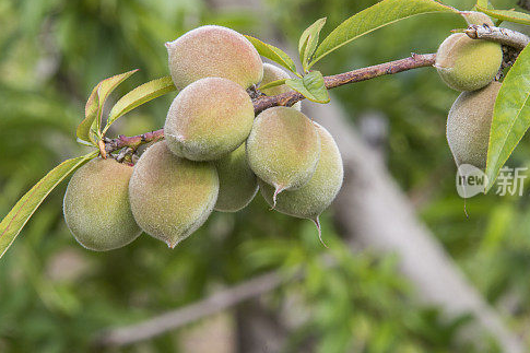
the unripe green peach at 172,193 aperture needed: 0.035 m
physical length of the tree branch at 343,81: 0.169 m
